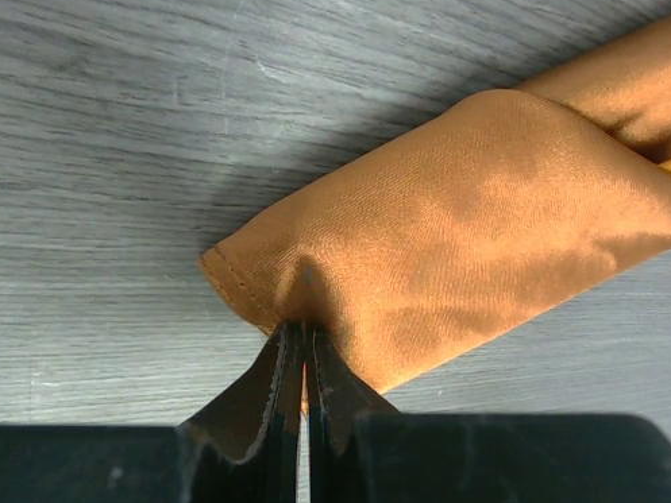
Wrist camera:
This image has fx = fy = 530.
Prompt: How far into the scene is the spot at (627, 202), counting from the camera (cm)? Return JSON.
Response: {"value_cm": 16.6}

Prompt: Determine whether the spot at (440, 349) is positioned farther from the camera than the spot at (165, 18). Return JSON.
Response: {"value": true}

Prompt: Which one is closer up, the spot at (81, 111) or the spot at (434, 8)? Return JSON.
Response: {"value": "spot at (81, 111)"}

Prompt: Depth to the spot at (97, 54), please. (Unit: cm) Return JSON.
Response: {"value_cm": 9.7}

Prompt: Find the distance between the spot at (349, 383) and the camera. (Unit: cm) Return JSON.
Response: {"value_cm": 9.8}

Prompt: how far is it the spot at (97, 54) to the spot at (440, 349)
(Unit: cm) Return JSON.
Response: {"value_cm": 12.6}

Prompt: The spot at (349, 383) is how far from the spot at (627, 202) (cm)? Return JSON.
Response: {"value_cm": 11.7}

